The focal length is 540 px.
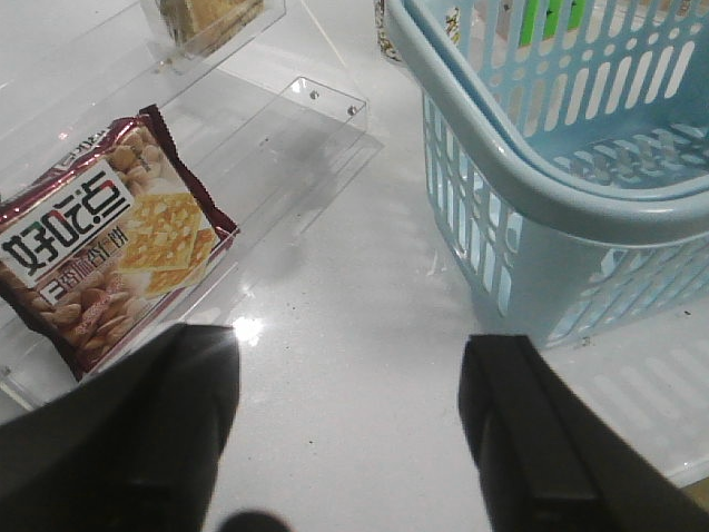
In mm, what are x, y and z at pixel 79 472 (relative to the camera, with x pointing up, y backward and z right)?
(-26, -70, -35)

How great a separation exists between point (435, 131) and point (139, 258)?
8.33 inches

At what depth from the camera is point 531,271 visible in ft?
0.960

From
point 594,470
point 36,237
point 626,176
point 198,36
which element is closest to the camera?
point 594,470

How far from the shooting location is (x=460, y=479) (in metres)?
0.332

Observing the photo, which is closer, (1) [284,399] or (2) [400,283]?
(1) [284,399]

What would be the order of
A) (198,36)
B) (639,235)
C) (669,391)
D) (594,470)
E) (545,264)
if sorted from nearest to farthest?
(594,470), (639,235), (545,264), (669,391), (198,36)

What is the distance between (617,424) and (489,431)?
0.298 metres

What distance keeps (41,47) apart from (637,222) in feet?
2.202

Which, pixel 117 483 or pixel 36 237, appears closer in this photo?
pixel 117 483

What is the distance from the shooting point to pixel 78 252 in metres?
0.328

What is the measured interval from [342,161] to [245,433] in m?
0.250

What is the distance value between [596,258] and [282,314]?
0.736 ft

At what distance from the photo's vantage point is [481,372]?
0.330ft

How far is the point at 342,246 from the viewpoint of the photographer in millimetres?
436

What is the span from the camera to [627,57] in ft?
1.385

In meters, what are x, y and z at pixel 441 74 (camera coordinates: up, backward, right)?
(0.093, -0.260, 0.042)

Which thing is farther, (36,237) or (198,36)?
(198,36)

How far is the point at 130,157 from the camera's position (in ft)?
1.114

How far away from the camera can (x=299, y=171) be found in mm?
487

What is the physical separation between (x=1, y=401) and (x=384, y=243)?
291 millimetres

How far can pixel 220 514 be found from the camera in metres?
0.328

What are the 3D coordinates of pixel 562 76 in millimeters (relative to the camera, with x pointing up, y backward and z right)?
(148, -422, 162)
